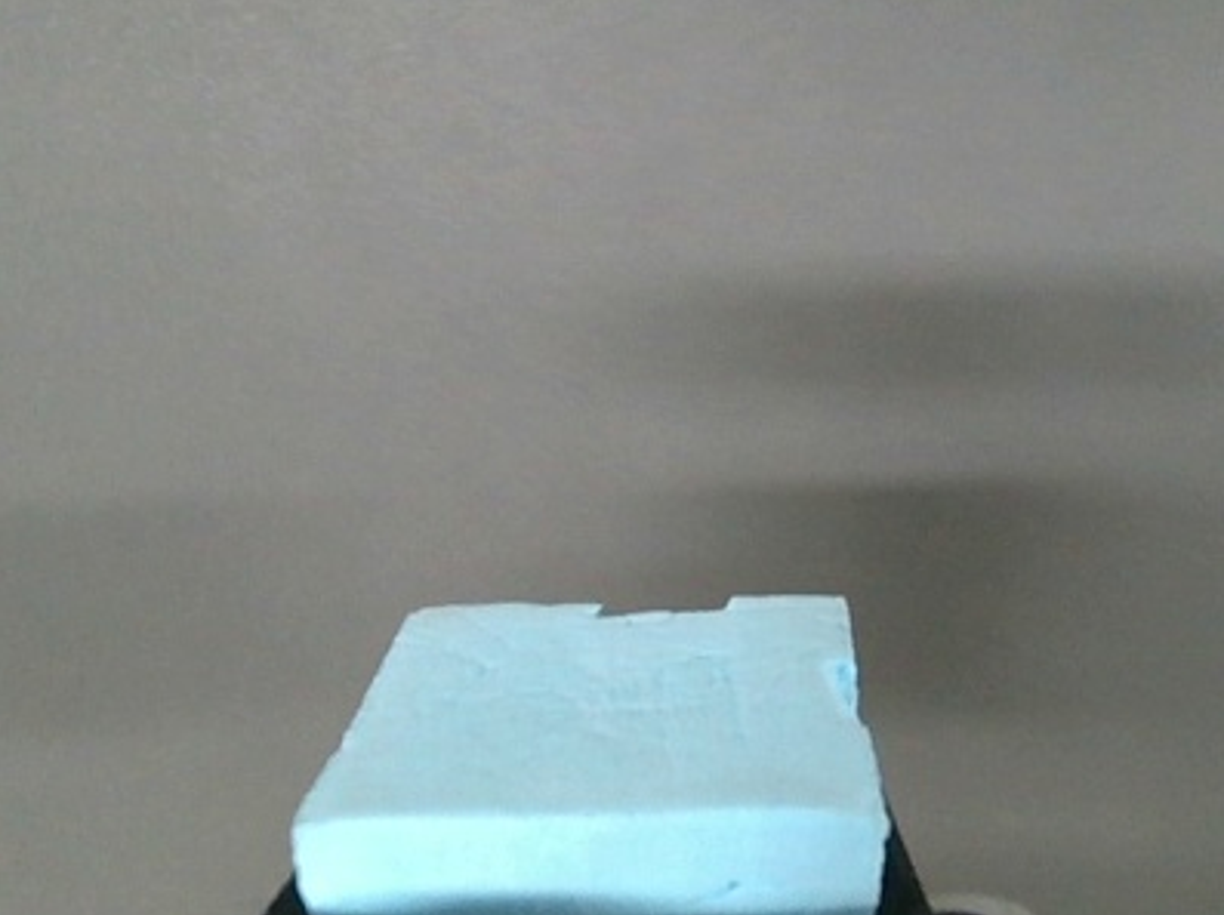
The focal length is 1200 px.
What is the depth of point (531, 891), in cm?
11.7
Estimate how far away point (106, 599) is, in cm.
35.7
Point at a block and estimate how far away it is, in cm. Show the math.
Pixel: (587, 836)
Endpoints: (300, 879), (877, 879)
Span in pixels = 877 - 300 = 577 px
Physical span ≈ 5.8 cm
Depth = focal length · physical span / span in pixels = 1200 · 5.8 / 577 = 12.1 cm
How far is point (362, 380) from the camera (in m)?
0.338
